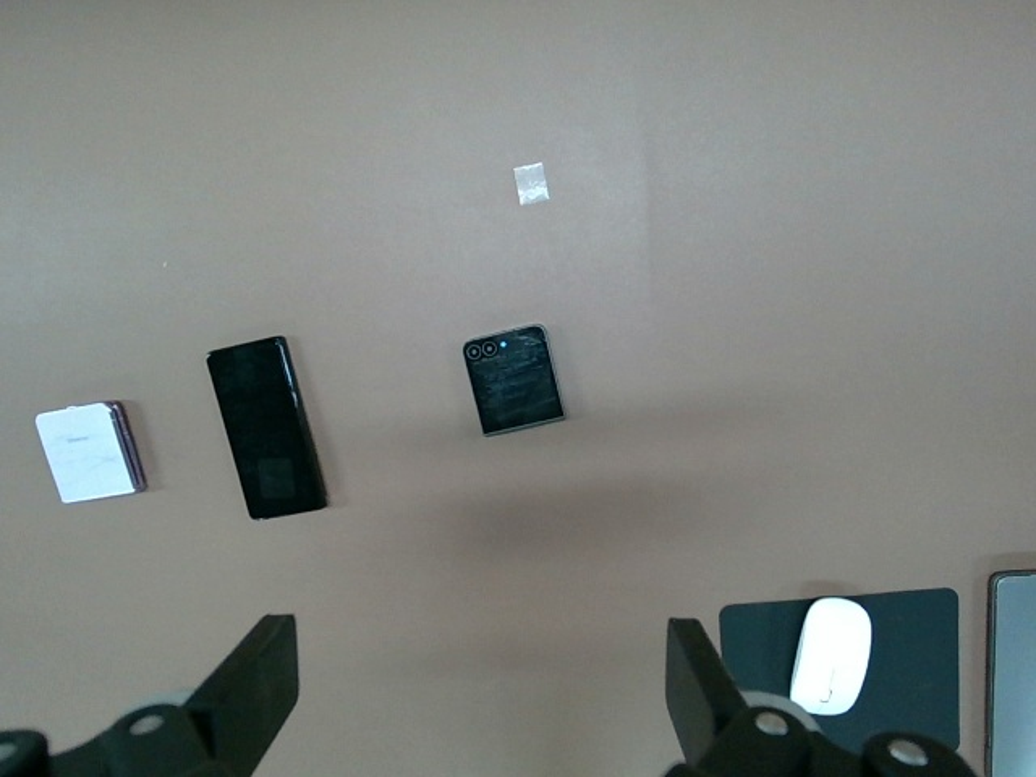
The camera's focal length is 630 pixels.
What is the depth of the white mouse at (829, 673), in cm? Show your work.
Actual size ≈ 10.6 cm
Edges: (821, 713), (844, 599)
Apparent size = sqrt((844 - 821)^2 + (713 - 599)^2) = 116 px
Depth = focal length * actual size / apparent size = 630 * 10.6 / 116 = 57.6 cm
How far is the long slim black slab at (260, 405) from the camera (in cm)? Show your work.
Actual size ≈ 15.8 cm
Edges: (244, 343), (290, 514)
Apparent size = sqrt((290 - 244)^2 + (514 - 343)^2) = 177 px
Depth = focal length * actual size / apparent size = 630 * 15.8 / 177 = 56.2 cm
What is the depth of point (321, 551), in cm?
58.3
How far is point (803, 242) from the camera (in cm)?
50.5
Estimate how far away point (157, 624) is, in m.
0.607
